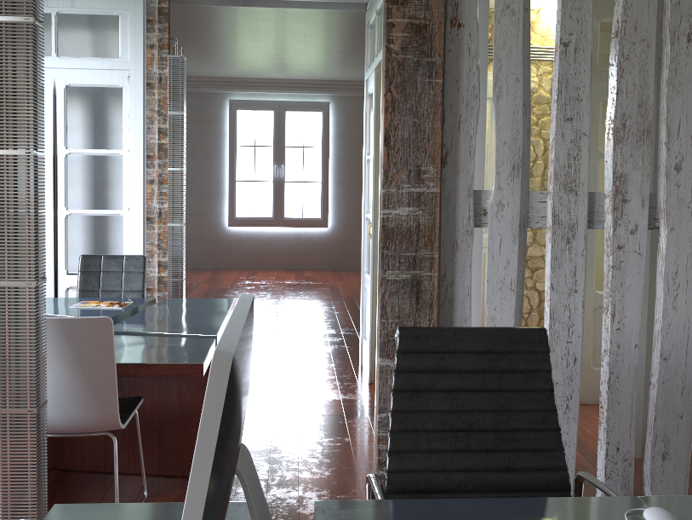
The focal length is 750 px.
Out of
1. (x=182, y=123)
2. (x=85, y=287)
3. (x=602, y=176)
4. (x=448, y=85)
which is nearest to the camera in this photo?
(x=448, y=85)

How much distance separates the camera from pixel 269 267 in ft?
39.7

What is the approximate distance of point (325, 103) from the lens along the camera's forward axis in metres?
11.8

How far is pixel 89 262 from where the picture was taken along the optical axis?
487cm

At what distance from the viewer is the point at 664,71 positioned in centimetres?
236

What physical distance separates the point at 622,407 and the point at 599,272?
5805 mm

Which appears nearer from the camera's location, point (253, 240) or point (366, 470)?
point (366, 470)

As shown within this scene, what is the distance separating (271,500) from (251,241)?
882cm

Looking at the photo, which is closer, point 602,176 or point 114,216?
point 114,216

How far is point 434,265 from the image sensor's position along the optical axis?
232 centimetres

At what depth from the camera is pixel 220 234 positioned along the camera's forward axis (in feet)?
39.3

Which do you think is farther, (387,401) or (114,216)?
(114,216)

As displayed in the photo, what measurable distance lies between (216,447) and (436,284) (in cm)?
153

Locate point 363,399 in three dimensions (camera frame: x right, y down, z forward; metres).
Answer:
(0.11, 0.91, 4.97)

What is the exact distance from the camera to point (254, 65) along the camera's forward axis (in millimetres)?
10300

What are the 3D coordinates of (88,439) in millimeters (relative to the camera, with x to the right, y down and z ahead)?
(-1239, 859, 3661)

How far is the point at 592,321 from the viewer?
4.89 metres

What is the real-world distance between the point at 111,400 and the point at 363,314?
10.4ft

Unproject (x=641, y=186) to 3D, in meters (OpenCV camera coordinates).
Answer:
(0.94, -0.23, 2.38)

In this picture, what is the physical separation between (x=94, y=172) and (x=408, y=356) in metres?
4.32

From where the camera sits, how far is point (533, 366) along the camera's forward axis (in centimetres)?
206

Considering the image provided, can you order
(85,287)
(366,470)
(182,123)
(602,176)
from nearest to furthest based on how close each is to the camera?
(366,470) < (85,287) < (182,123) < (602,176)

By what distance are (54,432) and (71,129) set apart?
3360 mm
